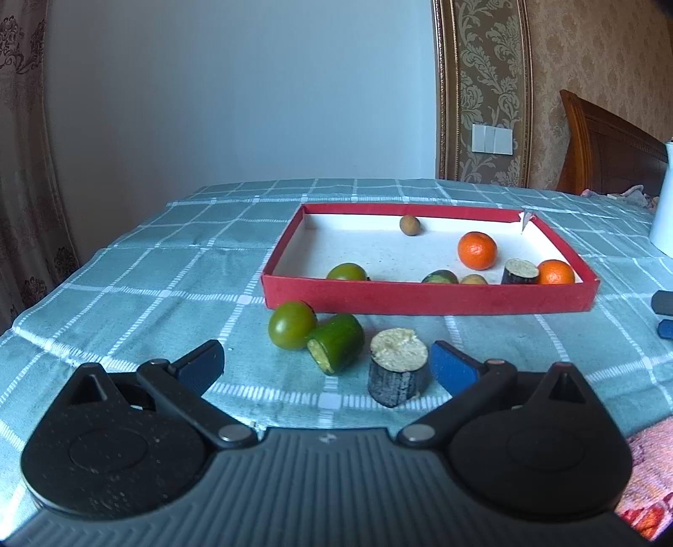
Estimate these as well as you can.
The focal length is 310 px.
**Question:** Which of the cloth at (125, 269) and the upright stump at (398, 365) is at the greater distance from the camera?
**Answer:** the cloth

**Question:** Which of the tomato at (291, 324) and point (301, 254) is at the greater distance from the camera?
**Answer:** point (301, 254)

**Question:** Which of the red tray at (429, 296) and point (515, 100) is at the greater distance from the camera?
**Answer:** point (515, 100)

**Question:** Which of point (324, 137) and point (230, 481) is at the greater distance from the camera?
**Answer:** point (324, 137)

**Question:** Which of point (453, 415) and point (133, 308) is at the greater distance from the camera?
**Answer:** point (133, 308)

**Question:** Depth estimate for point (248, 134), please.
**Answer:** about 81.3 centimetres

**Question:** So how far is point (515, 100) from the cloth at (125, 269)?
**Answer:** about 113.1 centimetres

